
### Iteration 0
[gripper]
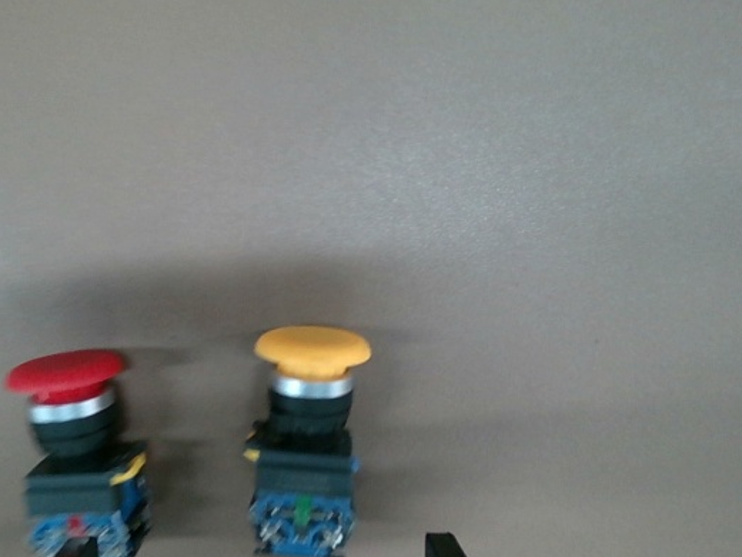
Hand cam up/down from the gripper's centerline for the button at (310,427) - up
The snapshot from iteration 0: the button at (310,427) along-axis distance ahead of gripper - 0.03 metres

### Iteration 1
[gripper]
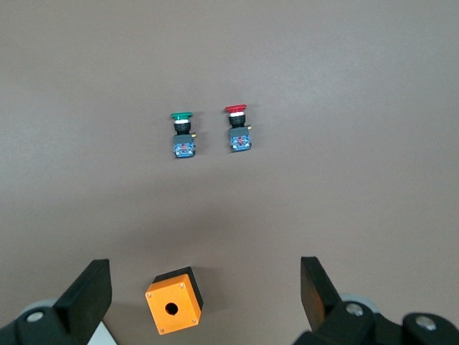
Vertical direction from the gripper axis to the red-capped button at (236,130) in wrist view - up
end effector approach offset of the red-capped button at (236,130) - 0.39 metres
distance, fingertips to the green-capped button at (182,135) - 0.41 metres
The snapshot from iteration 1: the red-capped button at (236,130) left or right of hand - right
